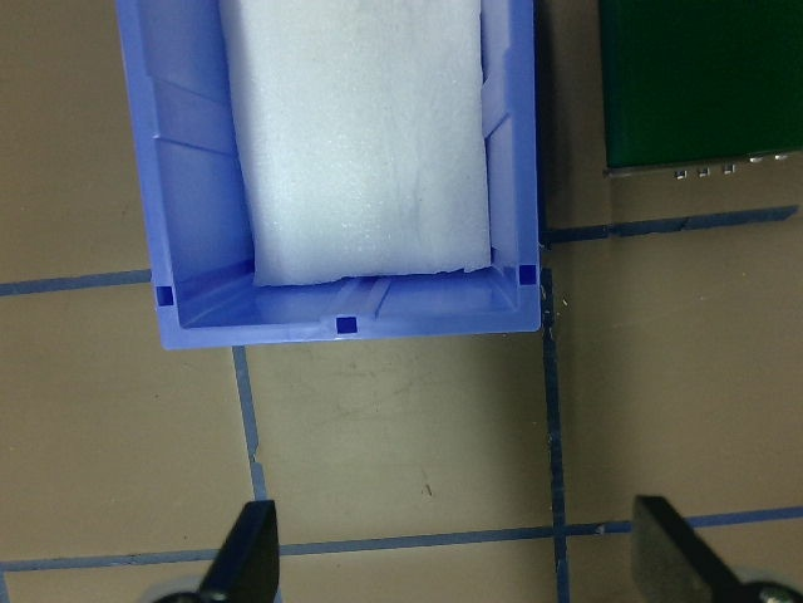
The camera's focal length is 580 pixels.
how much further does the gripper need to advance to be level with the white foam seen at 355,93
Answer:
Around 245mm forward.
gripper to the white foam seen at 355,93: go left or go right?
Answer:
Left, that's it.
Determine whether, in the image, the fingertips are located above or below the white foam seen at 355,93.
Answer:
The fingertips appear below the white foam seen at 355,93 in the image.
